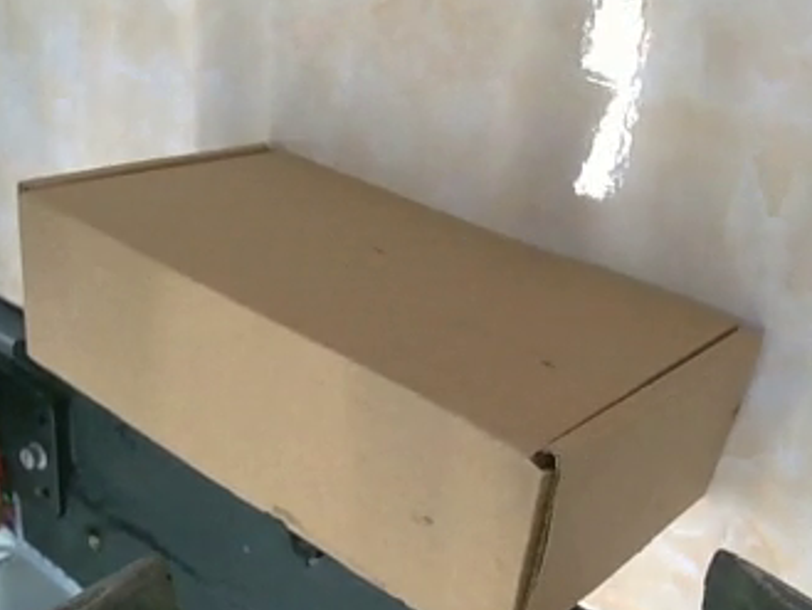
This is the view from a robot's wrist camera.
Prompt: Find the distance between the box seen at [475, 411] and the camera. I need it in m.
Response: 0.191 m

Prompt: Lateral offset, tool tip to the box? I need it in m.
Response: Right 0.006 m

